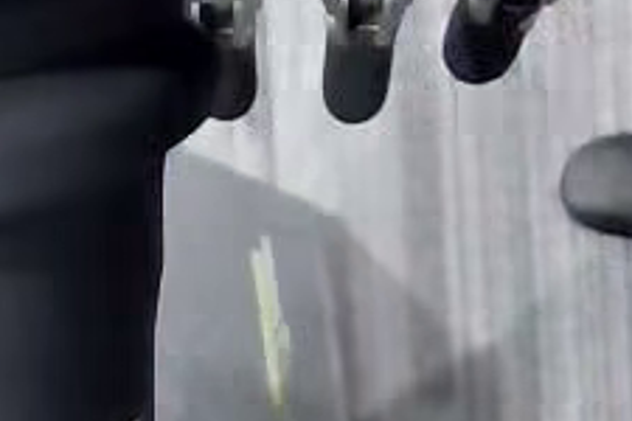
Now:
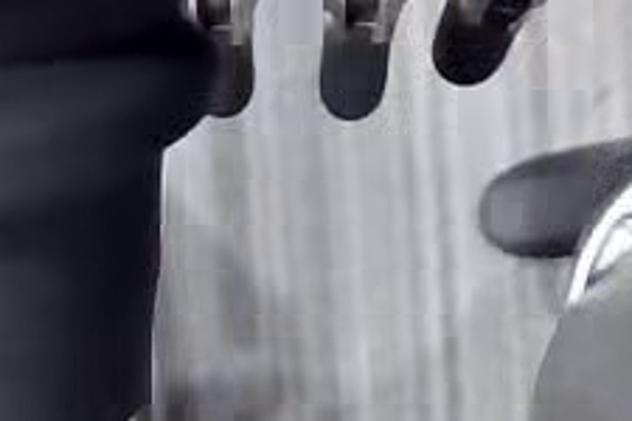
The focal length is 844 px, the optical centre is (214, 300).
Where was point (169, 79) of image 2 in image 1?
on the gripper
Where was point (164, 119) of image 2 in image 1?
on the gripper
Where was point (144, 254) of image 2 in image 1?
on the gripper
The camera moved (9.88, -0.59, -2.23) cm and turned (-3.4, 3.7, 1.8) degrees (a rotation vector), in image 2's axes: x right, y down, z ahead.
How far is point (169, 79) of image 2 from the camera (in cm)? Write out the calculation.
In image 1: it moves with the camera, so can't triangulate
Depth ≈ 6.1 cm
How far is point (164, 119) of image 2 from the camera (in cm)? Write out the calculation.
In image 1: it moves with the camera, so can't triangulate
Depth ≈ 6.2 cm
